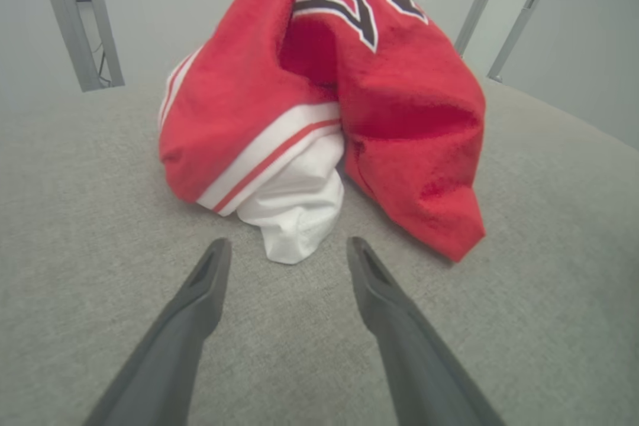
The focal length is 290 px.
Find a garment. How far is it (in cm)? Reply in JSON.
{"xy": [318, 113], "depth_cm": 14.2}
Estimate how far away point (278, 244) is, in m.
0.139
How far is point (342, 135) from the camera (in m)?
0.169
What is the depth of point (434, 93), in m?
0.138
